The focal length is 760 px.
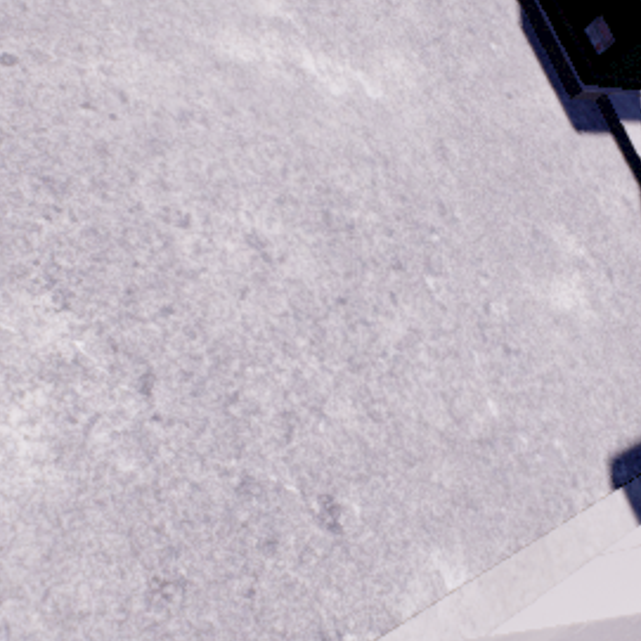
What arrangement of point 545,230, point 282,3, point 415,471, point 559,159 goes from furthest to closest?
point 559,159 > point 545,230 > point 282,3 > point 415,471

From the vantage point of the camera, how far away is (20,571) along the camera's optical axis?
335cm

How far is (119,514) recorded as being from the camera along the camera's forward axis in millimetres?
3662

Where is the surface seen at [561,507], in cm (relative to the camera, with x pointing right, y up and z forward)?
(171, -130, 529)

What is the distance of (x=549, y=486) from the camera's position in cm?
531

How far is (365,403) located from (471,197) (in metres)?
2.35

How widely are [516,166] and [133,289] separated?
4.03 meters

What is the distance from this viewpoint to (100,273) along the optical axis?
4.09m

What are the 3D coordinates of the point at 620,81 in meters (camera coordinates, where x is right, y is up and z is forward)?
(3.40, 2.70, 8.15)

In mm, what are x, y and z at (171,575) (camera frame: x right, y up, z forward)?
(-682, -1182, 3680)

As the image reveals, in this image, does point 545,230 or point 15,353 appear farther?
point 545,230

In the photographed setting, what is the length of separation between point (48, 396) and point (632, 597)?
3.09m

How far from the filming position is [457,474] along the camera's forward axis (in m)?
4.89

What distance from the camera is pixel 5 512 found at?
3.41m

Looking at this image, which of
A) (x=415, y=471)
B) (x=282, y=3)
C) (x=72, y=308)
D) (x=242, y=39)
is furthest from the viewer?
(x=282, y=3)

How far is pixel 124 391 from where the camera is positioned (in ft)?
12.8

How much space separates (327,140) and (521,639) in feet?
11.5

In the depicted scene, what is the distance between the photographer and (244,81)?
17.3 ft

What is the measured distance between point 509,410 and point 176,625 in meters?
2.80

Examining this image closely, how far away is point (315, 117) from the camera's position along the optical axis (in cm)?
552

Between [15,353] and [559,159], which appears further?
[559,159]

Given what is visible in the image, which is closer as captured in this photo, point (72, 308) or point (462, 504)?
point (72, 308)

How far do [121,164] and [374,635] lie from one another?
2968 millimetres
